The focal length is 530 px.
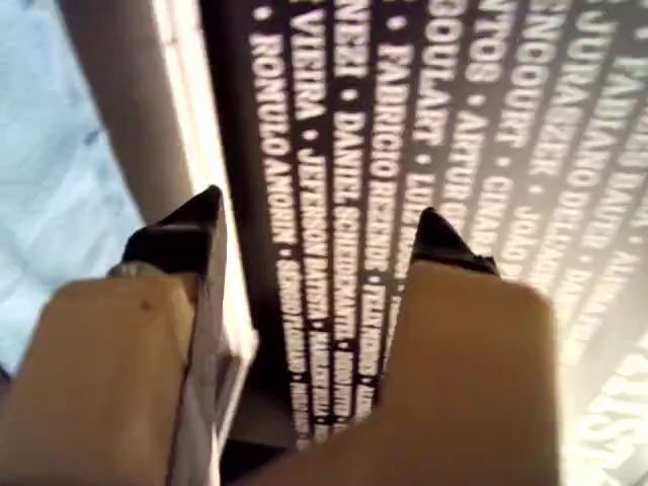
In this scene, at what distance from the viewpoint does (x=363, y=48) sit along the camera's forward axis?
524 mm

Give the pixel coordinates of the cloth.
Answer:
(51, 172)

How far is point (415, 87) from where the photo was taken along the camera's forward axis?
0.55 metres

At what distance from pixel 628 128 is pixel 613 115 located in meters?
0.02

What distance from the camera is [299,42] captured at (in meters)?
0.53

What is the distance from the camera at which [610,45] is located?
48.1 cm

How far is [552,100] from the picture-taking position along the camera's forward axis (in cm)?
52.8

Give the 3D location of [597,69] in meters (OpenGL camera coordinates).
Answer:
(0.279, 0.171, -0.498)

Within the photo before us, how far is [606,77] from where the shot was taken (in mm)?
502

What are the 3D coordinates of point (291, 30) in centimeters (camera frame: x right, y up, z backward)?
(-1.0, 21.7, -52.5)

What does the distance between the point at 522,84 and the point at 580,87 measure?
0.05 metres

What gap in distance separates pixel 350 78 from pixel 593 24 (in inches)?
8.89

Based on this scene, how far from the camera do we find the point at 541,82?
517mm

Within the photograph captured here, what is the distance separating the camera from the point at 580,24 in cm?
47.4

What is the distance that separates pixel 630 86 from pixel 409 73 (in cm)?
20.8
